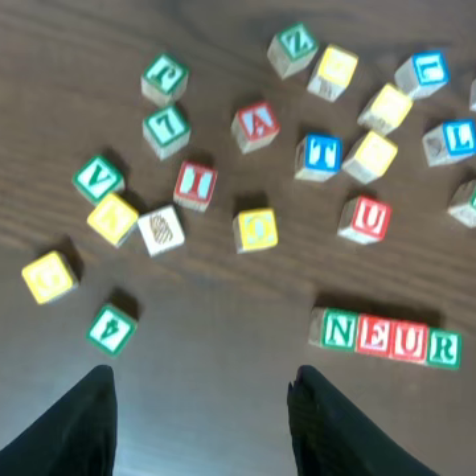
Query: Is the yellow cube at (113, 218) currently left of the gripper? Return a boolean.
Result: True
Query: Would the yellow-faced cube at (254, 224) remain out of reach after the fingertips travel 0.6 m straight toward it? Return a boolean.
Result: False
